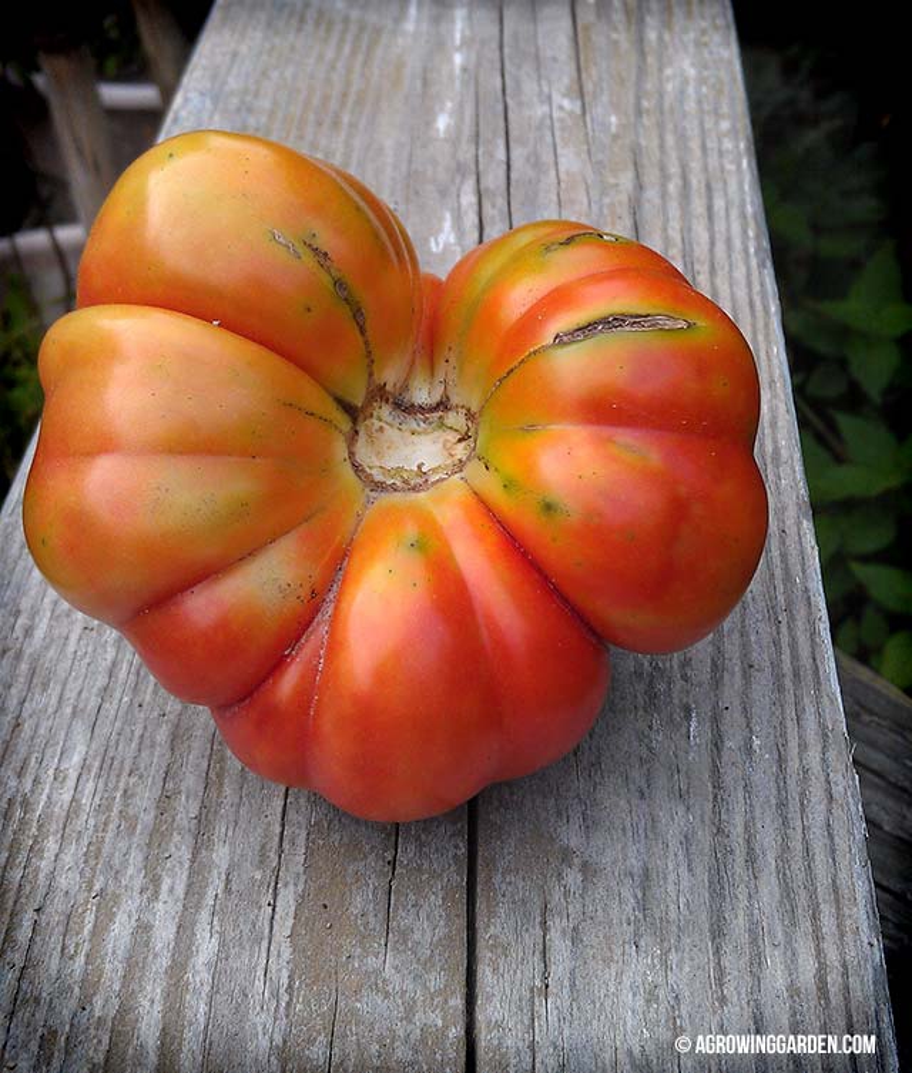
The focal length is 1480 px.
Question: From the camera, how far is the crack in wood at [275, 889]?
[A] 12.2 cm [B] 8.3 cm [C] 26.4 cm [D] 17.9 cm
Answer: C

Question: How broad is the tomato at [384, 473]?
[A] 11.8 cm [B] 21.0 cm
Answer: A

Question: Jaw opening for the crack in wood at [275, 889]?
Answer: 0.1 cm

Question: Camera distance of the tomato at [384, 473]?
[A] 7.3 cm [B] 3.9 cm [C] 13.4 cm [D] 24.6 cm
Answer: D

